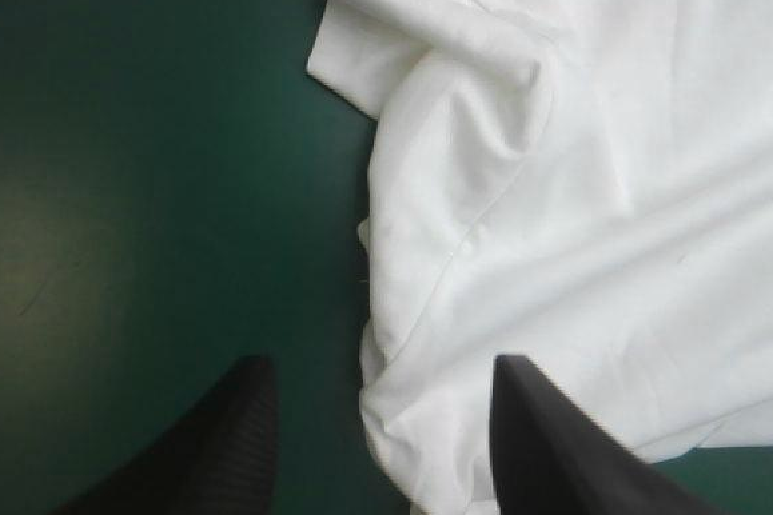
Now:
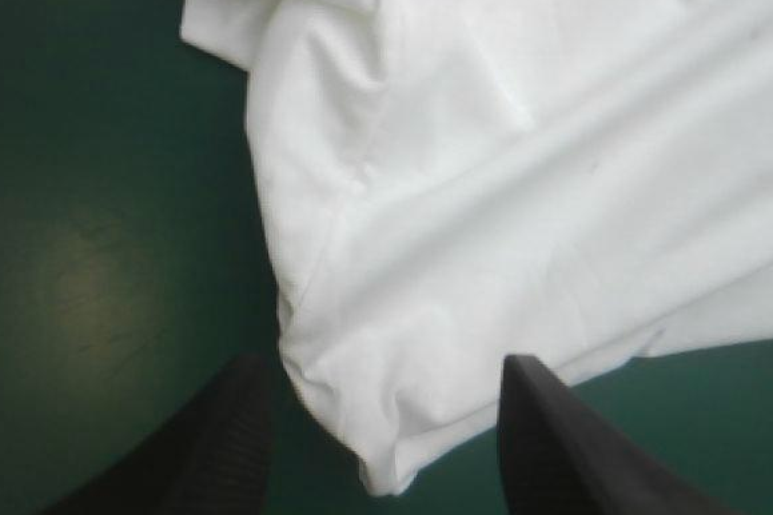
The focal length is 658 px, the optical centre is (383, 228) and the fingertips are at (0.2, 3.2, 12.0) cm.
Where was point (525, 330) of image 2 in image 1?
[600, 410]
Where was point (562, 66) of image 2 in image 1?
[669, 159]
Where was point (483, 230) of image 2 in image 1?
[573, 306]
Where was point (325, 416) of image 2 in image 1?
[401, 476]
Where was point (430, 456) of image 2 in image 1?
out of view
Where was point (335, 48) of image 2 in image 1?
[479, 112]
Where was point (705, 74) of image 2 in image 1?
out of view
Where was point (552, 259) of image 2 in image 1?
[629, 343]
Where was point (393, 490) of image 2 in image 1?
out of view
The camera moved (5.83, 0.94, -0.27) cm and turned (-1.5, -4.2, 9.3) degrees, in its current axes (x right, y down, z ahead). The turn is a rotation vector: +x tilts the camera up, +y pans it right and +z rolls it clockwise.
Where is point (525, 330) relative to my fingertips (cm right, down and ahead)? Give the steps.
In image 1: (600, 410)
Lens distortion: small
Without the rotation = (600, 410) rotated by (1.5, 4.2, -9.3) degrees = (679, 354)
Disparity in x = 679 − 525 = 154 px
Pixels from centre = 679 − 383 = 296 px
Depth = (focal length × move right − pixels from centre × move ahead) ÷ disparity = (658 × 5.83 − 296 × (-0.27)) ÷ 154 = (3836.14 − (-79.92)) ÷ 154 = 3916.06 ÷ 154 = 25.4 cm
Right of the camera = (x − centre x) × depth ÷ focal length = (525 − 383) × 25.4 ÷ 658 = 5.5 cm
Down from the camera = (y − centre y) × depth ÷ focal length = (330 − 228) × 25.4 ÷ 658 = 3.9 cm
Offset = (right, down, depth) − fingertips = (5.5, 3.9, 25.4) − (0.2, 3.2, 12.0) = (5.3, 0.7, 13.4) cm
Is that point where the fingertips would close? no
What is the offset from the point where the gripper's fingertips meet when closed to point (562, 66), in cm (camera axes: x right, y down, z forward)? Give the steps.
In image 1: (669, 159)
Lens distortion: small
Without the rotation = (669, 159) rotated by (1.5, 4.2, -9.3) degrees = (712, 88)
Disparity in x = 712 − 562 = 150 px
Pixels from centre = 712 − 383 = 329 px
Depth = (focal length × move right − pixels from centre × move ahead) ÷ disparity = (658 × 5.83 − 329 × (-0.27)) ÷ 150 = (3836.14 − (-88.83)) ÷ 150 = 3924.97 ÷ 150 = 26.2 cm
Right of the camera = (x − centre x) × depth ÷ focal length = (562 − 383) × 26.2 ÷ 658 = 7.1 cm
Down from the camera = (y − centre y) × depth ÷ focal length = (66 − 228) × 26.2 ÷ 658 = -6.5 cm
Offset = (right, down, depth) − fingertips = (7.1, -6.5, 26.2) − (0.2, 3.2, 12.0) = (6.9, -9.7, 14.2) cm
Is that point where the fingertips would close? no
